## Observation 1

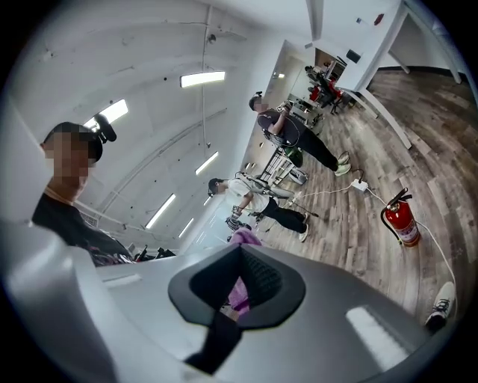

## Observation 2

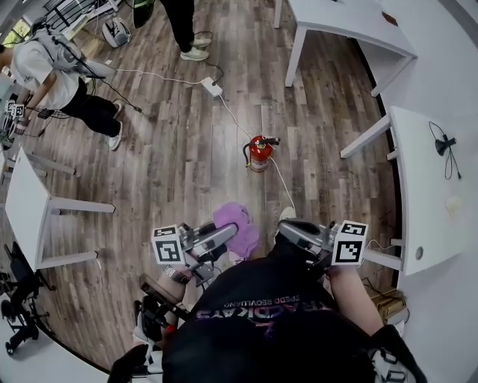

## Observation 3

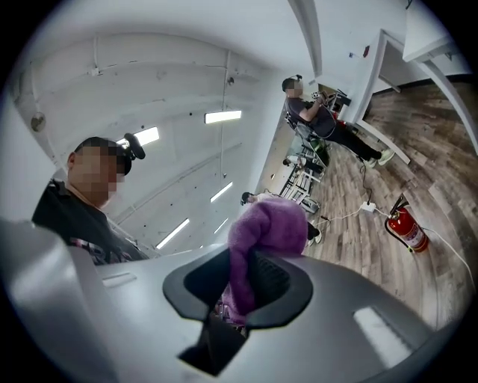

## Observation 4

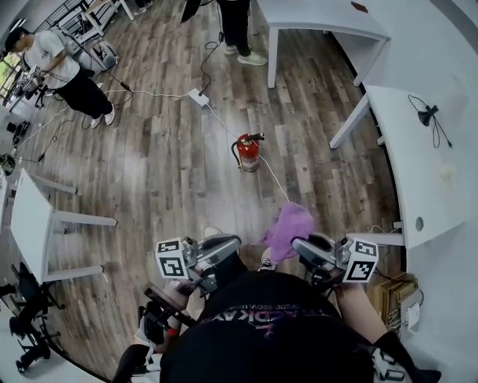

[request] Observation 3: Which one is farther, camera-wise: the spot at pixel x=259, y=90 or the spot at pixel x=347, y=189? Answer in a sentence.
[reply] The spot at pixel x=259, y=90 is the farther one.
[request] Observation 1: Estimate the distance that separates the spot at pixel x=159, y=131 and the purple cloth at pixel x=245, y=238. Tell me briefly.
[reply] Roughly 2.98 metres.
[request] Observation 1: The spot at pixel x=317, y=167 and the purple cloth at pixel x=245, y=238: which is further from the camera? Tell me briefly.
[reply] Farther: the spot at pixel x=317, y=167
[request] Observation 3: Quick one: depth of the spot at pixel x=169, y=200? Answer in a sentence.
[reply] It's roughly 2.99 metres from the lens.
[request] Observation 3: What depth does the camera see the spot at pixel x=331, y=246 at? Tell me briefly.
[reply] Looks like 1.19 metres.
